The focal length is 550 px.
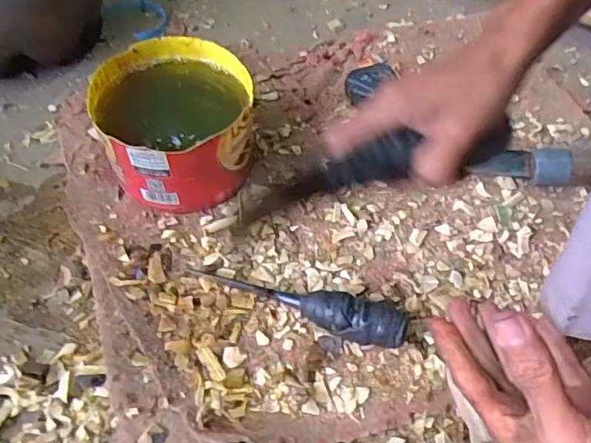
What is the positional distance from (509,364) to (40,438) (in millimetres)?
357

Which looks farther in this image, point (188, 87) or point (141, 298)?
point (188, 87)

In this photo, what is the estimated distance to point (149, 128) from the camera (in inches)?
20.56

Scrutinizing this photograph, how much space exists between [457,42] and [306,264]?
1.280 ft

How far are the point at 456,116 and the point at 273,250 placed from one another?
0.815ft

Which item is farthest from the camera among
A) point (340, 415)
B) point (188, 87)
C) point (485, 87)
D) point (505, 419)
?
point (188, 87)

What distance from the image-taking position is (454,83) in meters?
0.321

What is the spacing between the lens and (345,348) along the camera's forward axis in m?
0.475

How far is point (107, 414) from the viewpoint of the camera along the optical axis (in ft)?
1.436

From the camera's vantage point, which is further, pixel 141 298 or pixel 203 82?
pixel 203 82

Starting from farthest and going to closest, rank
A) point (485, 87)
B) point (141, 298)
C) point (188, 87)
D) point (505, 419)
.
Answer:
1. point (188, 87)
2. point (141, 298)
3. point (485, 87)
4. point (505, 419)

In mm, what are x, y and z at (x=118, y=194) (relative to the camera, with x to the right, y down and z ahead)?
(-181, -27, 559)

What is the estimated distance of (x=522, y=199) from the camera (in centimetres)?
56.8

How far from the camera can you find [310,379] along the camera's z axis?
1.500 feet

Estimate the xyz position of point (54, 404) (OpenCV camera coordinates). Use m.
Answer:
(-0.193, 0.146, 0.439)

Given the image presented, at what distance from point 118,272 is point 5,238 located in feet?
0.410

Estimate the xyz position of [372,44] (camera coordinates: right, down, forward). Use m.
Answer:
(0.097, -0.222, 0.691)

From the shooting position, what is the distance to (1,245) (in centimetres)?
52.5

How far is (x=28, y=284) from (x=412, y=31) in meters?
0.545

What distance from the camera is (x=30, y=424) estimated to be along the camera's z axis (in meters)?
0.431

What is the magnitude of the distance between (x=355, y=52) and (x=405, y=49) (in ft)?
0.212

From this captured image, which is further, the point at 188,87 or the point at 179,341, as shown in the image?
the point at 188,87

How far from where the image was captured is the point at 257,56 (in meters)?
0.688
